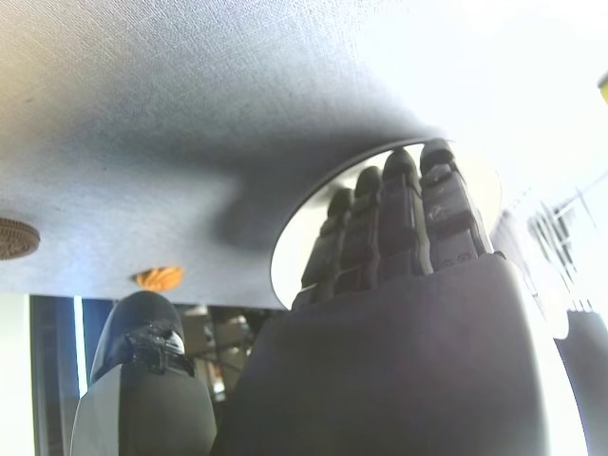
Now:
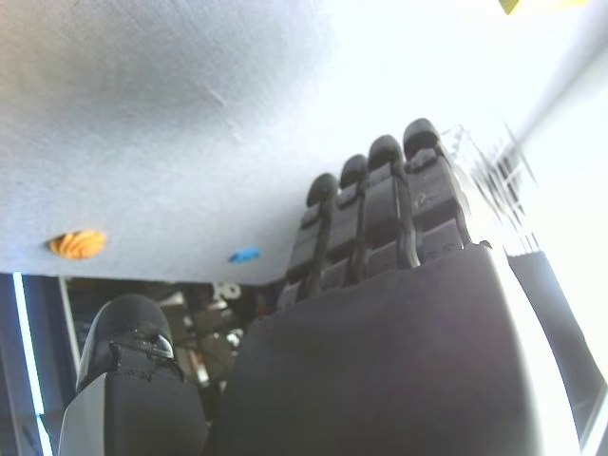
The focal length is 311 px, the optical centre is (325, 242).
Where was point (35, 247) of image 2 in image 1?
[123, 279]
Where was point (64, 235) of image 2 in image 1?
[150, 270]
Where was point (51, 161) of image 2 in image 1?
[169, 218]
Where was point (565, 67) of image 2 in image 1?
out of view
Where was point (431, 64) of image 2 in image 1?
[523, 144]
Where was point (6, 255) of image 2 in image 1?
[95, 283]
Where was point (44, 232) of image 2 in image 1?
[135, 268]
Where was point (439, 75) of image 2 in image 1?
[527, 153]
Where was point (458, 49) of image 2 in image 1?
[551, 133]
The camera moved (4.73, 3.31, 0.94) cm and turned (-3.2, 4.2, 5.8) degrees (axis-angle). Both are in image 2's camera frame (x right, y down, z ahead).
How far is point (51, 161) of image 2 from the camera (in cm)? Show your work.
In image 1: (169, 218)
Lens distortion: small
Without the rotation = (169, 218) rotated by (3.2, -4.2, -5.8) degrees = (136, 217)
Shift in x = 136 - 51 = 85 px
Pixels from centre = 136 - 325 = -189 px
Depth = (focal length * move right - pixels from centre * move ahead) / shift = (311 * 4.73 - (-189) * 0.94) / 85 = (1471.03 - (-177.66)) / 85 = 1648.69 / 85 = 19.4 cm
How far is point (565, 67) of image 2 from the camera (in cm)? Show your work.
In image 1: out of view, so can't triangulate
Depth by eye ≈ 34.0 cm
